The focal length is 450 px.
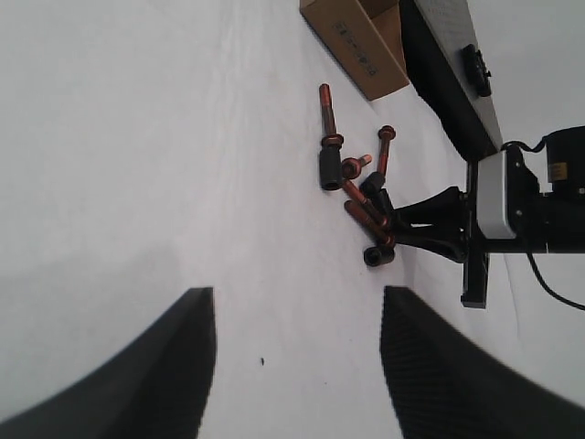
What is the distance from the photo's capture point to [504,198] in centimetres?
29.8

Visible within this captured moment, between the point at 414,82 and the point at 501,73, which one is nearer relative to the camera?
the point at 414,82

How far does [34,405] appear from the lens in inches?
6.11

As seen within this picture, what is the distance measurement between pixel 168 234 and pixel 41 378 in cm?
8.3

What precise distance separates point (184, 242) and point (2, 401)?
0.333 ft

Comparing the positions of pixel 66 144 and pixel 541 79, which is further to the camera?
pixel 541 79

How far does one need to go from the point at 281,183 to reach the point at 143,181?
118mm

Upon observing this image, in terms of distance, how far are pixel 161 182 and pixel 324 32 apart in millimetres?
286

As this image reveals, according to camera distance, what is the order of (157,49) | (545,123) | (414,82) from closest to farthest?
(157,49) < (414,82) < (545,123)

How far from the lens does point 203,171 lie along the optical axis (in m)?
0.26

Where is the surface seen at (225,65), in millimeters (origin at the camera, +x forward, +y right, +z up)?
(308, -46, 91)

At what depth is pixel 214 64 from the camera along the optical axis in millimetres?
297

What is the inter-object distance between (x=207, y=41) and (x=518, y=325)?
0.77m

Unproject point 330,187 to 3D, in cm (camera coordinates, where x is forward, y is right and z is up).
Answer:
(36.7, 3.0, 1.0)

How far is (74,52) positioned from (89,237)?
88 mm

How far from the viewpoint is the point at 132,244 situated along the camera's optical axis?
0.676 ft

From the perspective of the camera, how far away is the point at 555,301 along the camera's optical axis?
797mm

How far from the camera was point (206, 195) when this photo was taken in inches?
10.02

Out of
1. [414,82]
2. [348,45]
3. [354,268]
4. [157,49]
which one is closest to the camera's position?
[157,49]

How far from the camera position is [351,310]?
13.78 inches

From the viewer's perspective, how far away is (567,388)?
747 mm

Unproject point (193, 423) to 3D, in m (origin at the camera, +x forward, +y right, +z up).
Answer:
(0.099, -0.022, -0.049)

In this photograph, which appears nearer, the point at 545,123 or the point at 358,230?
the point at 358,230
